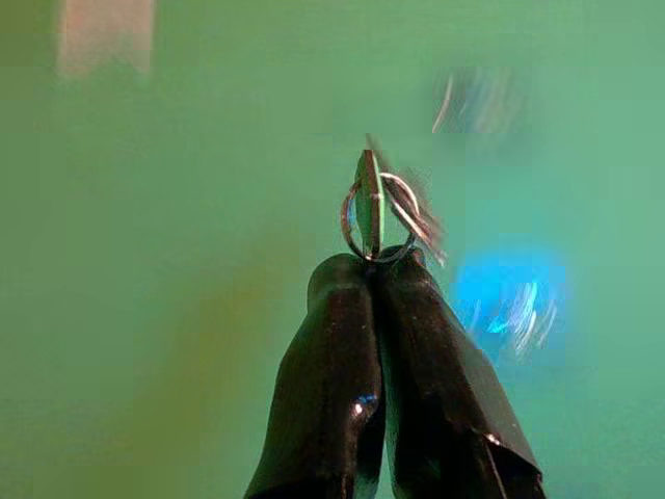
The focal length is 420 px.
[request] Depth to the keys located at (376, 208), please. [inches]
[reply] 3.6 inches
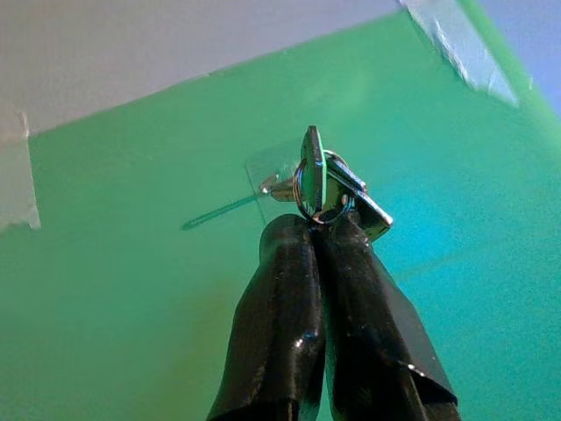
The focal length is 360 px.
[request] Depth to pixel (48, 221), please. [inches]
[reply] 8.8 inches
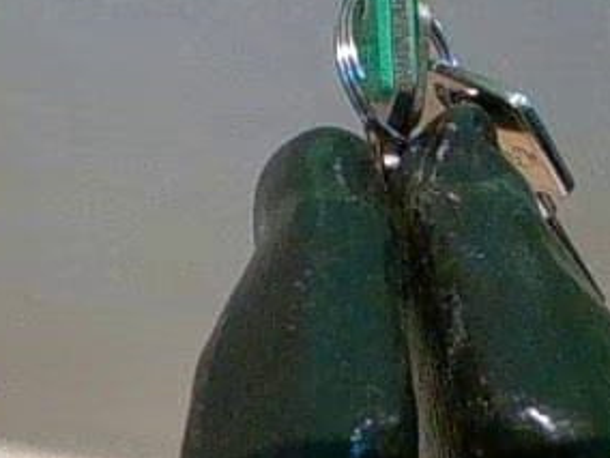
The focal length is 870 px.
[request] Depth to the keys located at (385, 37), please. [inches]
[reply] 3.7 inches
